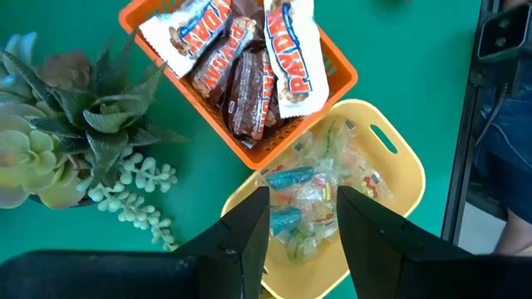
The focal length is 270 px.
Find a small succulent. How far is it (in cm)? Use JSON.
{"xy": [98, 123], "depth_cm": 13.9}
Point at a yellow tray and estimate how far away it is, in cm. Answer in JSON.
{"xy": [303, 281], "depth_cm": 22.1}
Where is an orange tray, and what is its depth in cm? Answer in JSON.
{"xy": [337, 66], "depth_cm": 21.6}
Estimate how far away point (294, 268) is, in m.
0.235
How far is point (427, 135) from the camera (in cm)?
28.1
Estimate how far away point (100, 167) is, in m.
0.141
